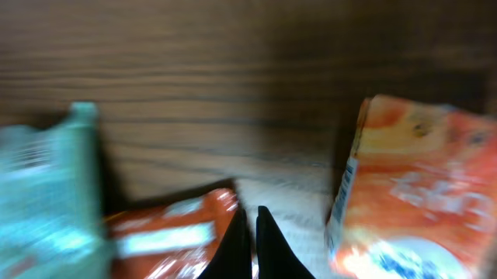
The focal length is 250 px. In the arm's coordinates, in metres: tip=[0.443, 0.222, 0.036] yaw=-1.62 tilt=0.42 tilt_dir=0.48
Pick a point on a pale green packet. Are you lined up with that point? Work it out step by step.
Pale green packet: pixel (56, 247)
Where the gripper would land: (264, 197)
Offset right in the image ≈ -0.098 m
Offset up in the image ≈ -0.021 m
Image right, in the arm's axes = (cos(yaw), sin(yaw)) = (cos(-1.62), sin(-1.62)) = (-0.049, -0.999)
Image up, in the arm's axes = (-sin(yaw), cos(yaw)) = (0.999, -0.049)
Move = offset right × image right + offset up × image up = -0.098 × (-0.049, -0.999) + (-0.021) × (0.999, -0.049) = (-0.016, 0.099) m
Goal = tip + move = (0.443, 0.222) + (-0.016, 0.099) = (0.427, 0.321) m
Length of the move = √((-0.016)² + 0.099²) = 0.100 m
Lined up (within 0.02 m)? 0.100 ≥ 0.02, so no
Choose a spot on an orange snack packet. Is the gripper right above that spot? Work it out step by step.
Orange snack packet: pixel (411, 228)
Where the gripper would land: (264, 197)
Offset right in the image ≈ 0.063 m
Offset up in the image ≈ 0.000 m
Image right, in the arm's axes = (cos(yaw), sin(yaw)) = (cos(-1.62), sin(-1.62)) = (-0.049, -0.999)
Image up, in the arm's axes = (-sin(yaw), cos(yaw)) = (0.999, -0.049)
Move = offset right × image right + offset up × image up = 0.063 × (-0.049, -0.999) + 0.000 × (0.999, -0.049) = (-0.003, -0.063) m
Goal = tip + move = (0.443, 0.222) + (-0.003, -0.063) = (0.440, 0.159) m
Length of the move = √((-0.003)² + (-0.063)²) = 0.063 m
Lined up (within 0.02 m)? 0.063 ≥ 0.02, so no
